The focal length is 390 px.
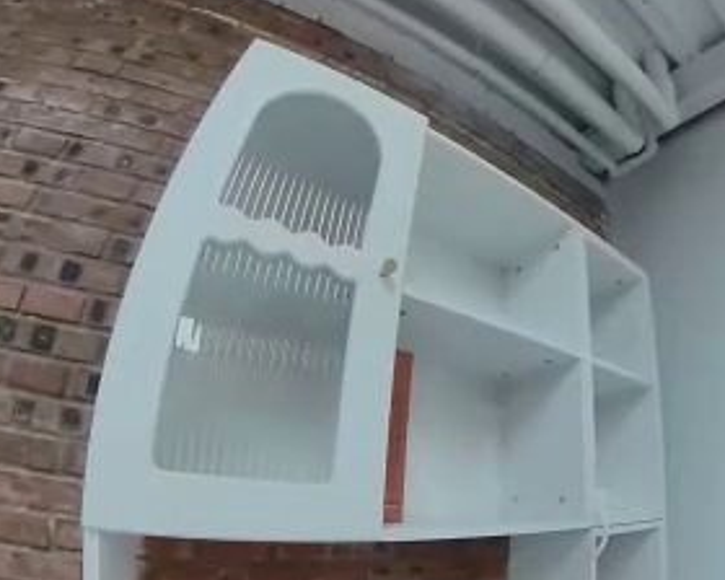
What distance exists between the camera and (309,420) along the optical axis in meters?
0.425

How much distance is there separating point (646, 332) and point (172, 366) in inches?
37.80

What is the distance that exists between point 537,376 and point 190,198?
2.198 feet

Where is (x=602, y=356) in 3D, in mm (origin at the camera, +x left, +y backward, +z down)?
(-625, -900, 150)

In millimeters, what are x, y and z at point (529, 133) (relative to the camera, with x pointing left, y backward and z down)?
(-572, -1405, -617)

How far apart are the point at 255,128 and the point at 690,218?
137.1cm

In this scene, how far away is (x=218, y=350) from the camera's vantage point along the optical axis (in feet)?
1.409

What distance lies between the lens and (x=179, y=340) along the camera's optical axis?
1.373ft

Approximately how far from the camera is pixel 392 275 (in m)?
0.531

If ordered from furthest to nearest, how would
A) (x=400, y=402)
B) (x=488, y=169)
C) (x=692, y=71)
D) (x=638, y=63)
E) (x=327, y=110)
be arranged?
(x=638, y=63) → (x=692, y=71) → (x=488, y=169) → (x=327, y=110) → (x=400, y=402)

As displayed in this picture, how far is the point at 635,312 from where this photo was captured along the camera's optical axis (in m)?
0.846

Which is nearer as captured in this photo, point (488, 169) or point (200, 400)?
point (200, 400)

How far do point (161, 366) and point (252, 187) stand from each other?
235 mm

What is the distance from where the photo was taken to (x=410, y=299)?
0.561 metres

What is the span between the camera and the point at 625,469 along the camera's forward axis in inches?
27.42

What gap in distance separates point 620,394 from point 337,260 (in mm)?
756

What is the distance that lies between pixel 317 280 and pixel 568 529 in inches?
21.15

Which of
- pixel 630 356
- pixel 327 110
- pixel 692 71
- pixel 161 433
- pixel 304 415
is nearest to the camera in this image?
pixel 161 433

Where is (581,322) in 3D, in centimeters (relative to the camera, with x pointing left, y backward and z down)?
(-41.7, -68.6, 4.5)

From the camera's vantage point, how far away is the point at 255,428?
15.96 inches

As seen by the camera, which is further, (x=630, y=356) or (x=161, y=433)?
(x=630, y=356)

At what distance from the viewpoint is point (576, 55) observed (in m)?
1.164

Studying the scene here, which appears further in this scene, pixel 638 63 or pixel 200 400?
pixel 638 63
